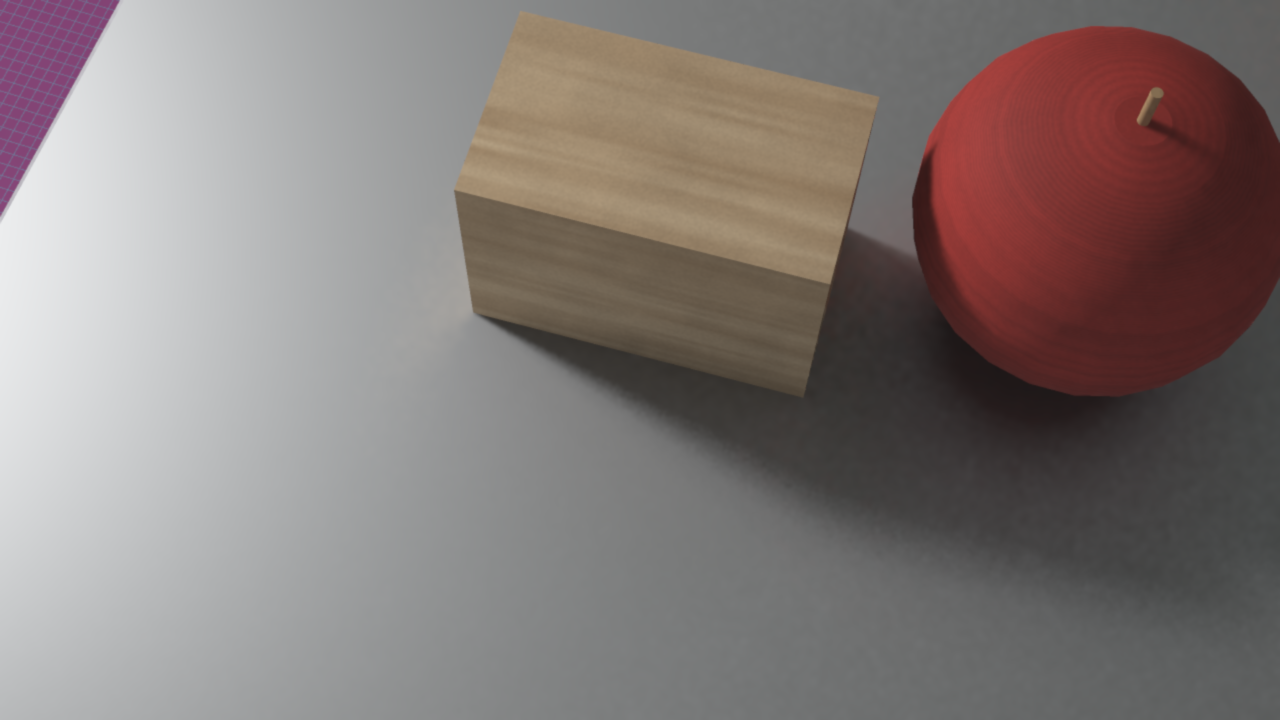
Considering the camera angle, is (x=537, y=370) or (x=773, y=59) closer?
(x=537, y=370)

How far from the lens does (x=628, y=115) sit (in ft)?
1.262

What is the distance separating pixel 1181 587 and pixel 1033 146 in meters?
0.108

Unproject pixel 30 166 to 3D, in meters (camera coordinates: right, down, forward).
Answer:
(-0.149, -0.047, 0.444)

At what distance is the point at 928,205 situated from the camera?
15.31 inches

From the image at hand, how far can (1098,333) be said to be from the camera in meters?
0.370

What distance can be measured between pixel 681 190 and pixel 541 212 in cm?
2.9

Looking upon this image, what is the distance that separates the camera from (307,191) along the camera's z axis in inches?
17.38

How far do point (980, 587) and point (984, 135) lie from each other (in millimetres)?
100

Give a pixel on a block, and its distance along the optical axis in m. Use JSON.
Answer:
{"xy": [660, 201], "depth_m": 0.376}

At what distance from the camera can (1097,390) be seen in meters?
0.390

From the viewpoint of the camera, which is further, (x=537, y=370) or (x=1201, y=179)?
(x=537, y=370)

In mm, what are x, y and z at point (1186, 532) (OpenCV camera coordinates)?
(123, 39, 408)

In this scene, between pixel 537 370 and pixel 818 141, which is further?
pixel 537 370

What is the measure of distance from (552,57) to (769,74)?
0.047 m

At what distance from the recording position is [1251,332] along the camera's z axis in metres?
0.429

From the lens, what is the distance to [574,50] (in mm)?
391

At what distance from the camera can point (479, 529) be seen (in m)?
0.406
